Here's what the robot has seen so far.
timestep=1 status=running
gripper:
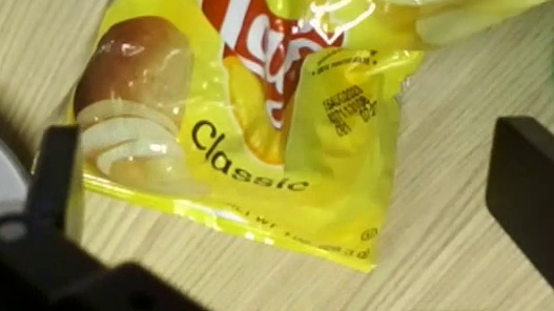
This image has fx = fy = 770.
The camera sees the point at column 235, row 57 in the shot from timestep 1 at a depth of 0.198 metres.
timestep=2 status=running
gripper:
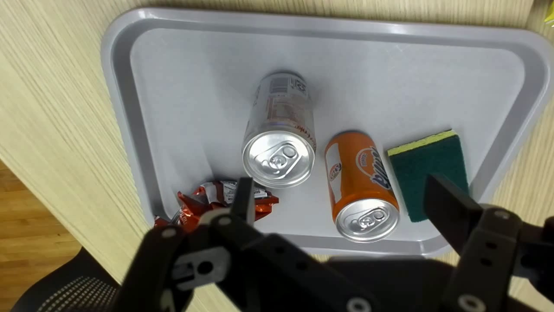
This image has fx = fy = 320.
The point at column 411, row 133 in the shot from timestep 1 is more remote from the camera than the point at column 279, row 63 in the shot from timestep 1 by 0.083 metres.
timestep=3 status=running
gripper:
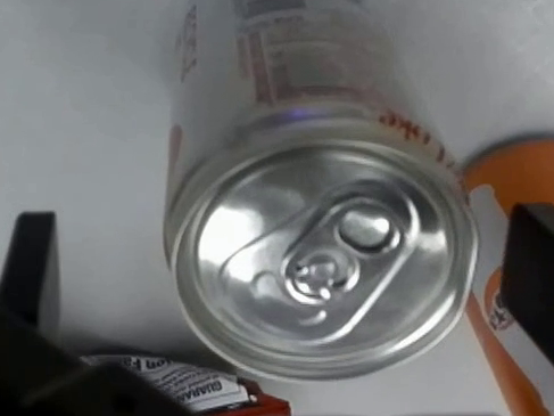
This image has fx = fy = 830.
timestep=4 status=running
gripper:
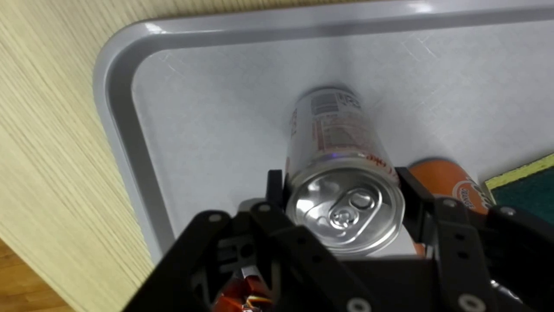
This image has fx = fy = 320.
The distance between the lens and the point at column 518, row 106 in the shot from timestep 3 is 0.254 metres.
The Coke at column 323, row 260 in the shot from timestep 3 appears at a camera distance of 0.152 metres.
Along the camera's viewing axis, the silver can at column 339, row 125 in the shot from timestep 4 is 0.168 metres out.
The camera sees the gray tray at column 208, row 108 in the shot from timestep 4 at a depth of 0.230 metres.
